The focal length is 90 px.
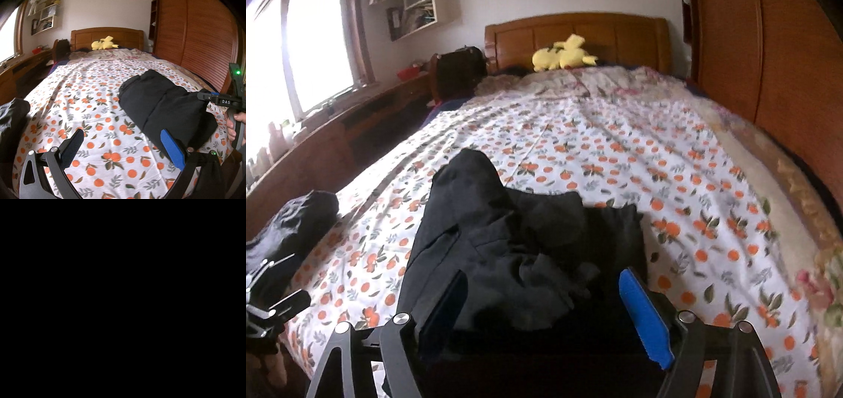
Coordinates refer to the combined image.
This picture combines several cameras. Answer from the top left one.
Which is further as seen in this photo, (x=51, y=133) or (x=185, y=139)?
(x=51, y=133)

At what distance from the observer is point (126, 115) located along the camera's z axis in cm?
32.9

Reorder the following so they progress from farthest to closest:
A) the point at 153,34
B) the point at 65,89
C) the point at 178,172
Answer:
1. the point at 153,34
2. the point at 65,89
3. the point at 178,172

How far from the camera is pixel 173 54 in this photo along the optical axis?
3.622 feet

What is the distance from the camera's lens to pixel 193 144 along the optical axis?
0.149 meters

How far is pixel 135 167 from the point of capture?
179mm

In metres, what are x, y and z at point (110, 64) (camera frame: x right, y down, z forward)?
(-0.120, -0.387, 0.883)

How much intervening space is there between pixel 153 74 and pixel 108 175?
301 mm

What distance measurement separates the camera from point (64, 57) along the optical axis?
1113mm

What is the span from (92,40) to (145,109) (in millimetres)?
1834

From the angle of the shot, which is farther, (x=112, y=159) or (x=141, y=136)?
(x=141, y=136)

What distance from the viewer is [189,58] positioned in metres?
0.840

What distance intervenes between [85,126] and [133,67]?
0.716 m

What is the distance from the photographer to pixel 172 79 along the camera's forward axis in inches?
24.42

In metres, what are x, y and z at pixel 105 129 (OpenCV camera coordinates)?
(-0.052, 0.082, 0.276)

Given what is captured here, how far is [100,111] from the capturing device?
33.8cm

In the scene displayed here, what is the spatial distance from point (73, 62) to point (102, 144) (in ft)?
3.690
